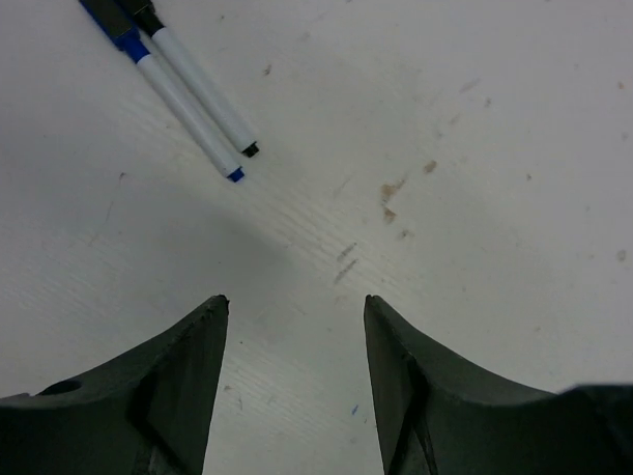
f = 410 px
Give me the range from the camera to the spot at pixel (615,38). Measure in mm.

It's roughly 261 mm from the lens.

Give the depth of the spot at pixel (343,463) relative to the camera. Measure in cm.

24.3 cm, roughly.

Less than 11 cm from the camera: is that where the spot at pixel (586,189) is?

no

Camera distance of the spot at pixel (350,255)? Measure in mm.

Maybe 232 mm.

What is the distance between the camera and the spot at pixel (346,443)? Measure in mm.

Maybe 242 mm.

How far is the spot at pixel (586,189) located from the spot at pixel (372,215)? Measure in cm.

Somewhere around 15.5 cm.

